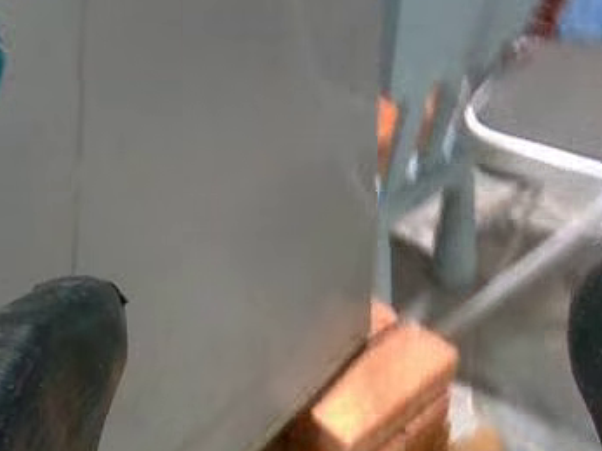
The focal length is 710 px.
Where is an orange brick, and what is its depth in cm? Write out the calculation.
Location: (408, 366)
Edges: (313, 448), (440, 337)
Span in the image = √((440 − 313)² + (448 − 337)²) = 169 px
Physical span ≈ 21.6 cm
Depth = focal length × physical span ÷ span in the image = 710 × 21.6 ÷ 169 = 90.7 cm
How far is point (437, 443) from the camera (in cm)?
95.1
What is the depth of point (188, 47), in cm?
47.3
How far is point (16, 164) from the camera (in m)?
0.41
